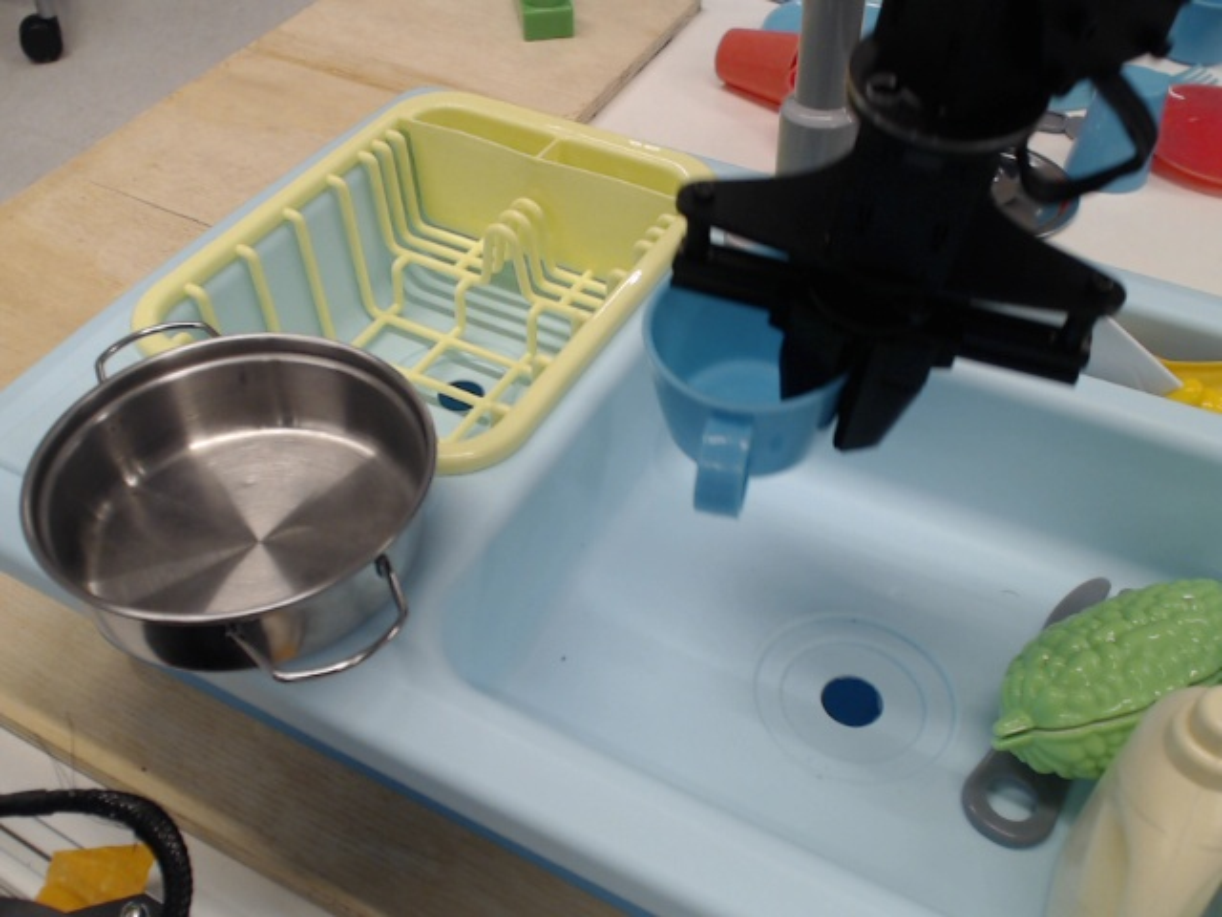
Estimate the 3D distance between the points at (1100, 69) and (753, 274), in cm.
9.2
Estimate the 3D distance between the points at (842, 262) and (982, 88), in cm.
5.7
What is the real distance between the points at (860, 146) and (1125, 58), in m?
0.051
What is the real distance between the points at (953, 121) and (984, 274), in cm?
5.2
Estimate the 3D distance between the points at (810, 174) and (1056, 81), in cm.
7.6
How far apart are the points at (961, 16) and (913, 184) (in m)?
0.040
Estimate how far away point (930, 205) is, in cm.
24.5
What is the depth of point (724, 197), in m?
0.274
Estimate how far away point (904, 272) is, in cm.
26.1
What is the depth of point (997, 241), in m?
0.270
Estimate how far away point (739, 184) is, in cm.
27.7
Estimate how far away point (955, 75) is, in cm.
21.6
